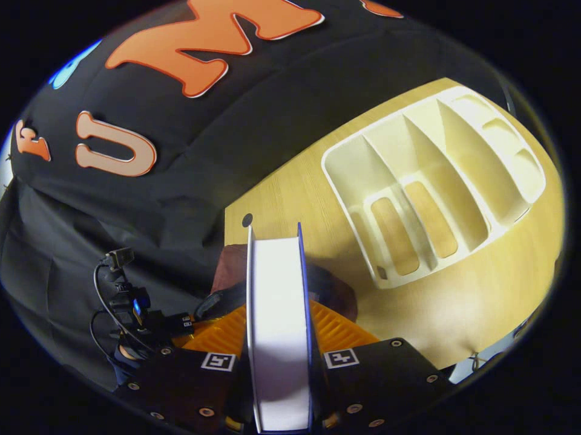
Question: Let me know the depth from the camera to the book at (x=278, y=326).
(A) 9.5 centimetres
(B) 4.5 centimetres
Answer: (A)

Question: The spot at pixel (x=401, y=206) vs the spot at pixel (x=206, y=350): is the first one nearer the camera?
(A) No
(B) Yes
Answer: (A)

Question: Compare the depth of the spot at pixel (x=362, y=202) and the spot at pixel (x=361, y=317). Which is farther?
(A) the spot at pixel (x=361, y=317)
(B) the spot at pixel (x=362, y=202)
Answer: (B)

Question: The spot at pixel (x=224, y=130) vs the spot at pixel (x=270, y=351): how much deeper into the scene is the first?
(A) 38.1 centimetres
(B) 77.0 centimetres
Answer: (A)

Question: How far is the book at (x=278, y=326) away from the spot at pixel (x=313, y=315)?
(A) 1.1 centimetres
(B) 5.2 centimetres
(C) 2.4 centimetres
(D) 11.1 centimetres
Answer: (C)

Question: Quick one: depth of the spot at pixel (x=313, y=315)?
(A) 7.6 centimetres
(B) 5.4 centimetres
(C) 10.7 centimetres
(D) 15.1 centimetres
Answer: (C)

